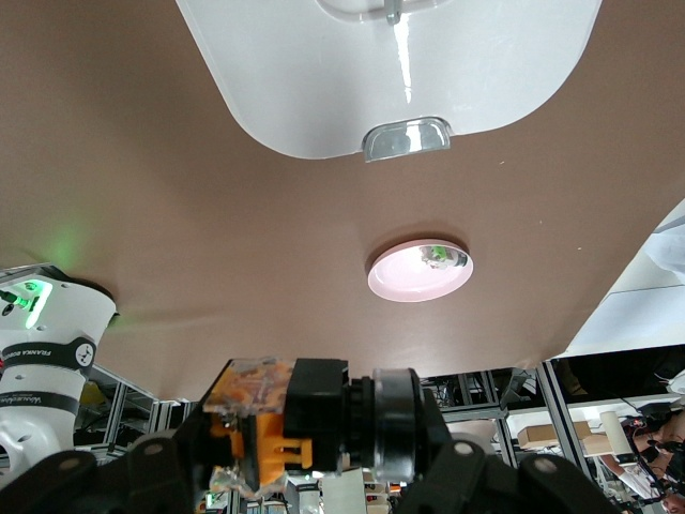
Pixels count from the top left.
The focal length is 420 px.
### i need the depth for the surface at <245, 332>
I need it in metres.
0.89 metres.

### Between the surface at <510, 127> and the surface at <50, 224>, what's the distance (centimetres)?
62 centimetres.

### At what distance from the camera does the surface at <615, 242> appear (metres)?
0.70 metres.

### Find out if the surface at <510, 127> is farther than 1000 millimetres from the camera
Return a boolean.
False

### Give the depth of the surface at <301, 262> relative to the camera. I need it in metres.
0.69 metres.

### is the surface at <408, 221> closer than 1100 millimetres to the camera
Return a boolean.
True

